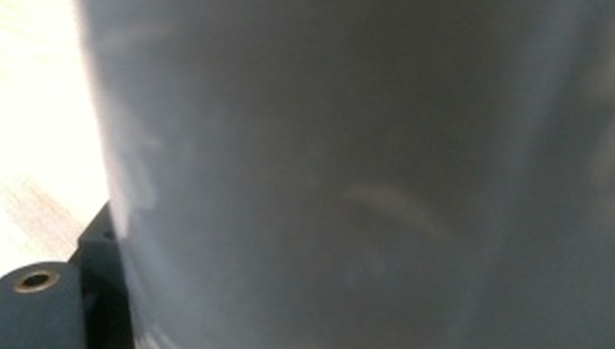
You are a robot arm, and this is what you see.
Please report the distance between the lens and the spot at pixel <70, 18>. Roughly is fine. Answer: 0.33 metres
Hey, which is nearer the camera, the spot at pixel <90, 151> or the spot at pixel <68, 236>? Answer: The spot at pixel <68, 236>
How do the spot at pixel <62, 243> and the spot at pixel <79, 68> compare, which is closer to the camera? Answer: The spot at pixel <62, 243>
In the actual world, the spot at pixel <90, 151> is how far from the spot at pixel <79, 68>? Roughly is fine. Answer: 0.09 metres
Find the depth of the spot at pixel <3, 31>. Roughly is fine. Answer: 0.32 metres
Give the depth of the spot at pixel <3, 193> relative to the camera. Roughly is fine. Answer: 0.19 metres
